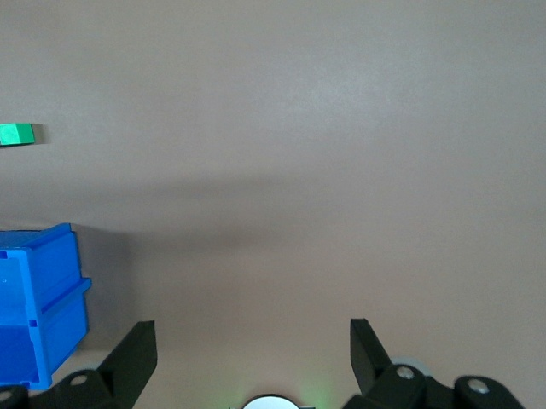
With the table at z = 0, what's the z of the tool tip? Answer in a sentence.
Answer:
The fingertips are 17.8 inches off the table.
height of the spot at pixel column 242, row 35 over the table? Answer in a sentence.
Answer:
Relative to the table, the height of the spot at pixel column 242, row 35 is 0.0 inches.
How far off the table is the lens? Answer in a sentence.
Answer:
The camera is 23.6 inches above the table.
